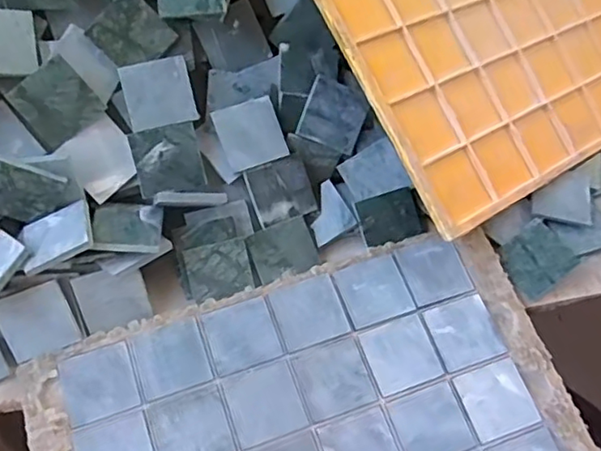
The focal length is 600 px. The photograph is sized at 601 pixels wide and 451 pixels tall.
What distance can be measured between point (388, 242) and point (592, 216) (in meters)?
0.169

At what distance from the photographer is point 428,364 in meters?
0.421

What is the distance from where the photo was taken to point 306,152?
476mm

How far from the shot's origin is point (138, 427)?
0.397m

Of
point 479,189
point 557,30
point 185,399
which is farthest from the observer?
point 557,30

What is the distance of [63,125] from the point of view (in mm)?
422

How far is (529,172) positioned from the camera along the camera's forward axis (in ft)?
1.545

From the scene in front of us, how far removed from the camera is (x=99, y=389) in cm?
40.9

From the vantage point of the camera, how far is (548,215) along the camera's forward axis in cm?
47.4

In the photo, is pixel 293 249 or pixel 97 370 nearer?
pixel 97 370

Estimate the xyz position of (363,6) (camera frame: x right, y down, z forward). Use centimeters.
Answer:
(4.6, -16.2, 44.8)

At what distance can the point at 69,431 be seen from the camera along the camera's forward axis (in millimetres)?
397

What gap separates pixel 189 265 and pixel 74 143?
0.120 metres

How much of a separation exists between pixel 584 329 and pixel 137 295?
79.5 centimetres

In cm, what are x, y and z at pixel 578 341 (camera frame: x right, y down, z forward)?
(45.4, 19.0, 96.6)

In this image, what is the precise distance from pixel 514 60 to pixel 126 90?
311 millimetres

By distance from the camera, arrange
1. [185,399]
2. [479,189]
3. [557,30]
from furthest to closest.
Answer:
[557,30]
[479,189]
[185,399]

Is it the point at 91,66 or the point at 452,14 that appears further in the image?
the point at 452,14

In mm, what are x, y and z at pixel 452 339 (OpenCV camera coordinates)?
(110, 83, 429)

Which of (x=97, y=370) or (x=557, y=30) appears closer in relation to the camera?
(x=97, y=370)

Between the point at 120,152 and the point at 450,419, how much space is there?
0.988 ft

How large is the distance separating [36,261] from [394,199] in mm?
266

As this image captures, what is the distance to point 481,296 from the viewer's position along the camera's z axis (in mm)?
445
